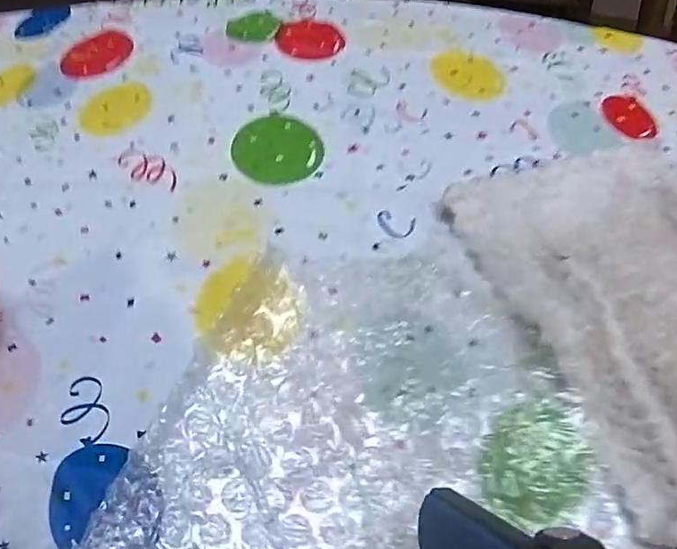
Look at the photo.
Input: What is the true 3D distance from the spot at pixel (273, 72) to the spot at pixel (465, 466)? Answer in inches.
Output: 9.1 inches
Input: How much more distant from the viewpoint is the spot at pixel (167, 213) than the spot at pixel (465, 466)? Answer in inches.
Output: 2.6 inches
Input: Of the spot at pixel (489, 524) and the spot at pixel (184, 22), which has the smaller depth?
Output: The spot at pixel (489, 524)
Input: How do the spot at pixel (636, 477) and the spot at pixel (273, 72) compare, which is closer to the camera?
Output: The spot at pixel (636, 477)
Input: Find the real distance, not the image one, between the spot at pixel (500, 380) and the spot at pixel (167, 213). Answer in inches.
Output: 5.9 inches
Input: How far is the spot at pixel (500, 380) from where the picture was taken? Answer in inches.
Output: 8.9 inches
